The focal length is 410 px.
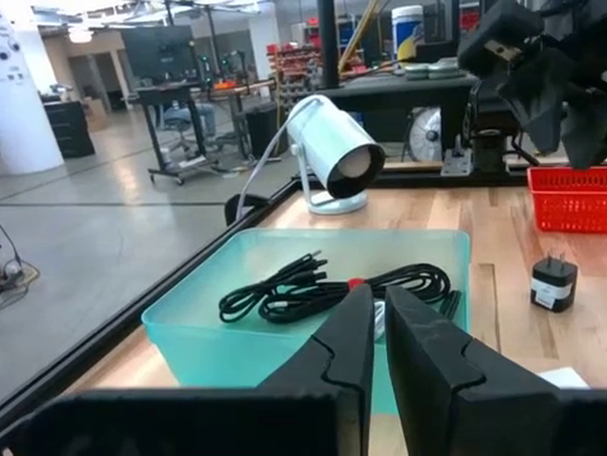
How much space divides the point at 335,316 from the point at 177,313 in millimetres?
355

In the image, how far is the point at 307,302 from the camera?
1.475 feet

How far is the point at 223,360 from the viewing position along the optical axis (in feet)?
1.134

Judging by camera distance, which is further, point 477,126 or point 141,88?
point 141,88

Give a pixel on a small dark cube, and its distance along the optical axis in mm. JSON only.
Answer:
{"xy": [553, 284], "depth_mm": 381}

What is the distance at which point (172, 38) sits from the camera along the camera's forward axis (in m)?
3.344

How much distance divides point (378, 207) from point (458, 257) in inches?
11.51

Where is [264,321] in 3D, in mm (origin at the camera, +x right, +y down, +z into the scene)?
(-42, 103, 458)

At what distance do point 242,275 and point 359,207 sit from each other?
0.310 m

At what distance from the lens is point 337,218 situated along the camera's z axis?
0.723m

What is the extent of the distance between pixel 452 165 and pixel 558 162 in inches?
7.62

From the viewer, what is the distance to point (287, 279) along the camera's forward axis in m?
0.458

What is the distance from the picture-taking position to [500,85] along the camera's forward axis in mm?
343

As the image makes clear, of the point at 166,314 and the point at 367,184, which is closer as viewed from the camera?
the point at 166,314

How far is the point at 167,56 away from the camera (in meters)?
3.365

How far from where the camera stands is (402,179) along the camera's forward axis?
82.4 centimetres

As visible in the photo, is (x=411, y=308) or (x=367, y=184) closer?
(x=411, y=308)

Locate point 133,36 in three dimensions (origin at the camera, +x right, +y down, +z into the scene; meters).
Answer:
(-1.294, -1.467, 3.261)
